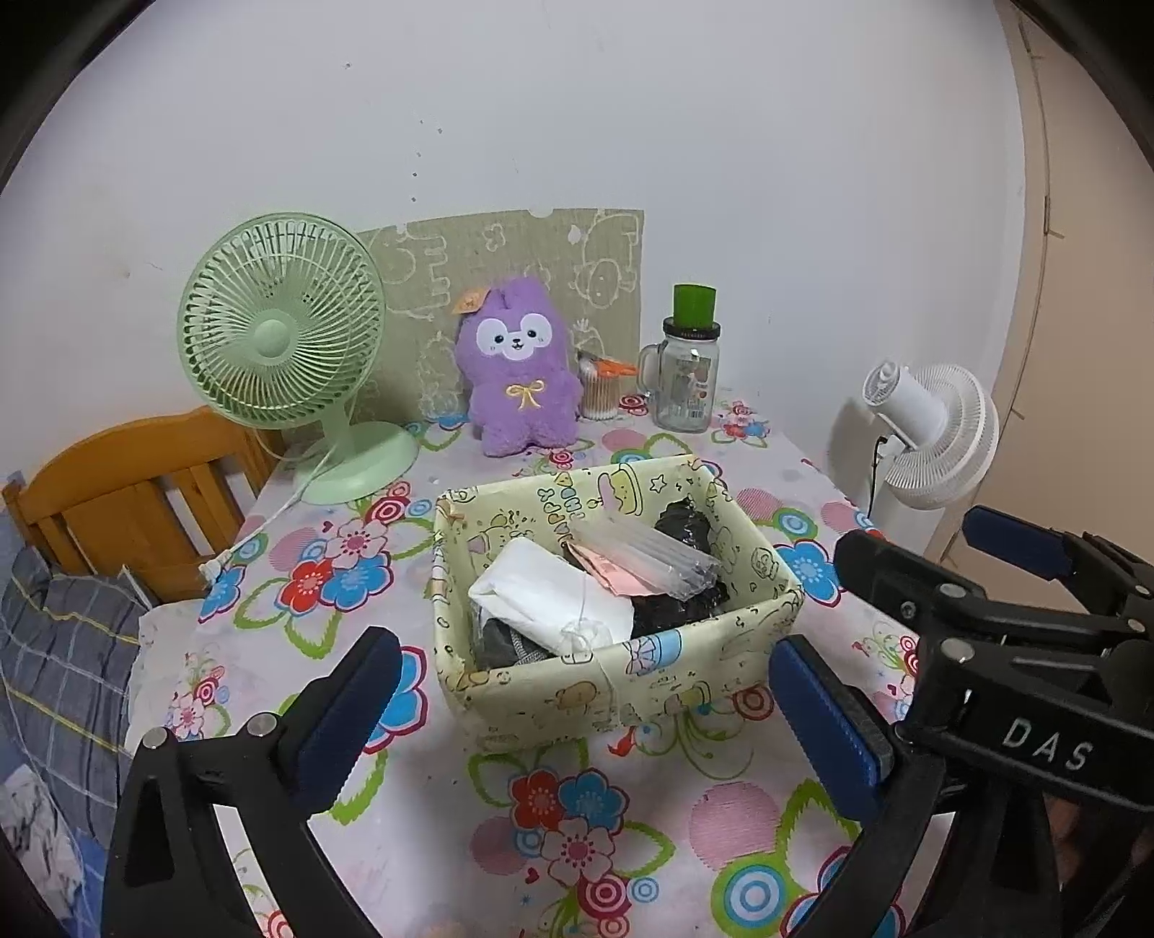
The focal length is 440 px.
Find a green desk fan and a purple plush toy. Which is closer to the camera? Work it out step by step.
Green desk fan: pixel (282, 307), depth ~ 28.5 cm
Purple plush toy: pixel (514, 343), depth ~ 48.5 cm
Compare the depths: 28.5 < 48.5
Closer: green desk fan
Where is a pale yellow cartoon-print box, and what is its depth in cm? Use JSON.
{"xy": [631, 682], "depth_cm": 20.2}
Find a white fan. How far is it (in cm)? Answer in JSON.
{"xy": [943, 418], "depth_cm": 57.4}
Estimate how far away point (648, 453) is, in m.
0.518
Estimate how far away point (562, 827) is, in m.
0.203
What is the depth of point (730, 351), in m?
0.652
